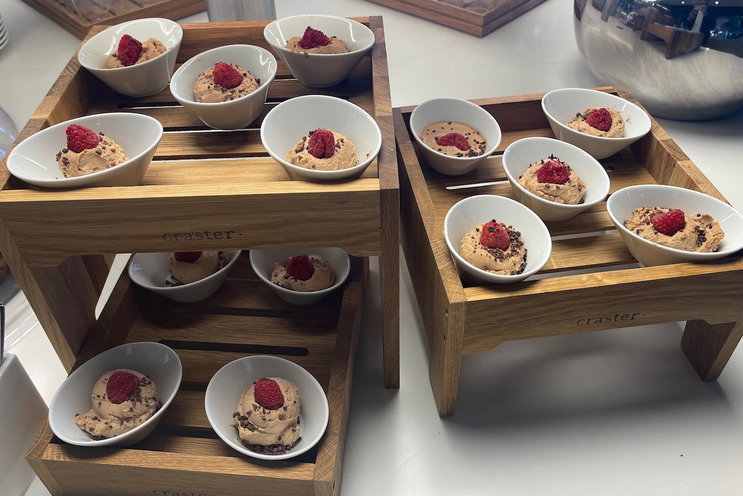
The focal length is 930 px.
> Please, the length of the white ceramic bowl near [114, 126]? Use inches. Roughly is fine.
4
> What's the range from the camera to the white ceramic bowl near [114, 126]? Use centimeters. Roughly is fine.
71
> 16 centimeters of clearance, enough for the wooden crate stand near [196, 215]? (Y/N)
N
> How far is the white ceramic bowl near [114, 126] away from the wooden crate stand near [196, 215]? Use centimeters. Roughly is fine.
13
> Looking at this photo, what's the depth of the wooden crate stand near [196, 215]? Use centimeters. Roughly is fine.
63
